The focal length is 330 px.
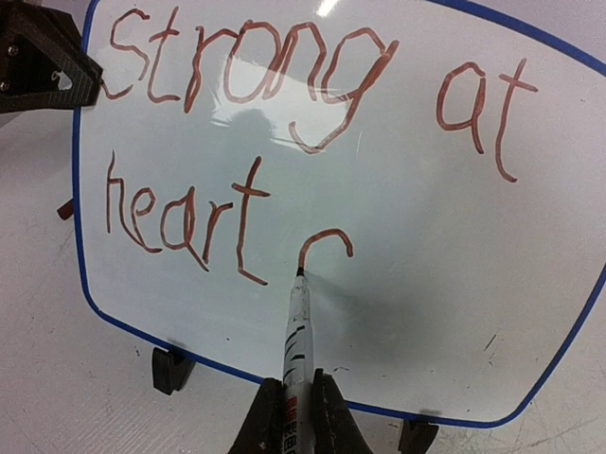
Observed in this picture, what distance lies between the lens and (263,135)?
0.429 ft

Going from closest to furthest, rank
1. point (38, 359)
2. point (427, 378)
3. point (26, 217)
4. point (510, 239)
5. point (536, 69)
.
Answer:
point (536, 69)
point (510, 239)
point (427, 378)
point (38, 359)
point (26, 217)

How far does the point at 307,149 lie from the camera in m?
0.129

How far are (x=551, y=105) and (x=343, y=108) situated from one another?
89 mm

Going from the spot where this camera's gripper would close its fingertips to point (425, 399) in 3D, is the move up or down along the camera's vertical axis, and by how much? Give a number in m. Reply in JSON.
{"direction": "down", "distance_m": 0.045}

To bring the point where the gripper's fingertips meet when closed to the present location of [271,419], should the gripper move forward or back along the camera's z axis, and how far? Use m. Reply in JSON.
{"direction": "back", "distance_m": 0.021}

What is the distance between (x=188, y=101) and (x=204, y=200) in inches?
1.82

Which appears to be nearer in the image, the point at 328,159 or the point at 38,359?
the point at 328,159

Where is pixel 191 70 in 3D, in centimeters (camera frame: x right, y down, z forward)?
(-4.6, -7.0, 12.7)

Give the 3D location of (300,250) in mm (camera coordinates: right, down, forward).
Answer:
(2, 9, 144)

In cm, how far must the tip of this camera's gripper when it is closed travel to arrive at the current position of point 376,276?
6.5

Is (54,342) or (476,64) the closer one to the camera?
(476,64)

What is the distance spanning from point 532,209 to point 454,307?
0.058 m

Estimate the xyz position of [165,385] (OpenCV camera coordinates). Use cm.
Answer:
(-7.9, 9.5, 17.3)

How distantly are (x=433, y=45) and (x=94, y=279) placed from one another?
0.735 ft

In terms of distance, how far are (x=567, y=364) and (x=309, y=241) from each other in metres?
0.267

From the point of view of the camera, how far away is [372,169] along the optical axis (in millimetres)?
126

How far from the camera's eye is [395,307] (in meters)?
0.144

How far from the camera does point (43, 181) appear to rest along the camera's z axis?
30.5 centimetres

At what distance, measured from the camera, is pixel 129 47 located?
0.129m

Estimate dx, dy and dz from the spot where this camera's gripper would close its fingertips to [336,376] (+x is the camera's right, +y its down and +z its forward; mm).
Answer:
(20, 29, 71)

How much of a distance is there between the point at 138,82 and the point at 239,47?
0.178 feet

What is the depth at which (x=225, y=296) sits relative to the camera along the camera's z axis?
0.162 meters

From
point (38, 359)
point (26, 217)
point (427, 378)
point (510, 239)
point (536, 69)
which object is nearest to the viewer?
point (536, 69)

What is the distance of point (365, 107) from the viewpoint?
11.8 cm

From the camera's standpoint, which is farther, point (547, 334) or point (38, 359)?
point (38, 359)

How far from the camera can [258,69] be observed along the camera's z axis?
122 mm
